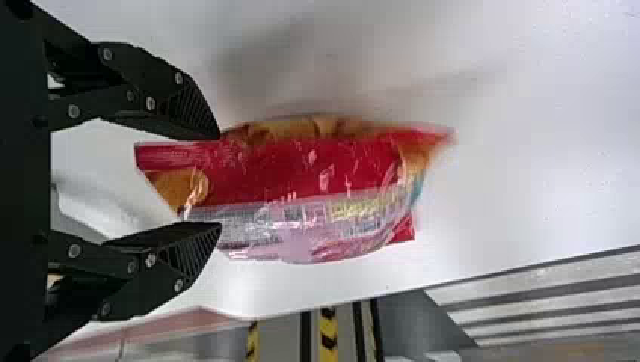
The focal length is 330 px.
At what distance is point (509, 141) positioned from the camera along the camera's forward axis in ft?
0.848

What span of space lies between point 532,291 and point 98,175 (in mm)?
3644

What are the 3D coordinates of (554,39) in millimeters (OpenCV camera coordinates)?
(135, -82, 191)

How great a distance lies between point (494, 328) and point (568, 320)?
2.787ft

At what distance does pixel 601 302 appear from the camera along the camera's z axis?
3.370 m

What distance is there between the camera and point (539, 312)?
12.004 ft

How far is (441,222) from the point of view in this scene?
1.188 ft

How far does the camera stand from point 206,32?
19.8 cm

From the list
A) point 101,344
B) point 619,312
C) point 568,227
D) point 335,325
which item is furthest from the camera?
point 101,344

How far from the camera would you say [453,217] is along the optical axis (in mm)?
356

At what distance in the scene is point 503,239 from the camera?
15.72 inches

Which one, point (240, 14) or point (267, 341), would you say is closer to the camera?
point (240, 14)

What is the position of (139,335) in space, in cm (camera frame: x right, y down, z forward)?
(-231.7, 195.3, 405.8)

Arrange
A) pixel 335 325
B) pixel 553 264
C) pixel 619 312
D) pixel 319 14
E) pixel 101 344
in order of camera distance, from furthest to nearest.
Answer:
pixel 101 344 → pixel 619 312 → pixel 553 264 → pixel 335 325 → pixel 319 14

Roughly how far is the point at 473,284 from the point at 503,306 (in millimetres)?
966

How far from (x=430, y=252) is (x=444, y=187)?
146 millimetres

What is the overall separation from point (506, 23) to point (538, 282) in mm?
3327

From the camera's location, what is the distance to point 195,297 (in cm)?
55.1

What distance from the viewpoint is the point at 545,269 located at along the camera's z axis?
257.1cm

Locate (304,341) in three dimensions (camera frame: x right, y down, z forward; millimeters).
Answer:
(-93, 718, 1443)

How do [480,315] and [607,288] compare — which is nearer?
[607,288]

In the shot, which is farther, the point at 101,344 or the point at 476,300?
the point at 101,344

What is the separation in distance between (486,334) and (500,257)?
4963 mm
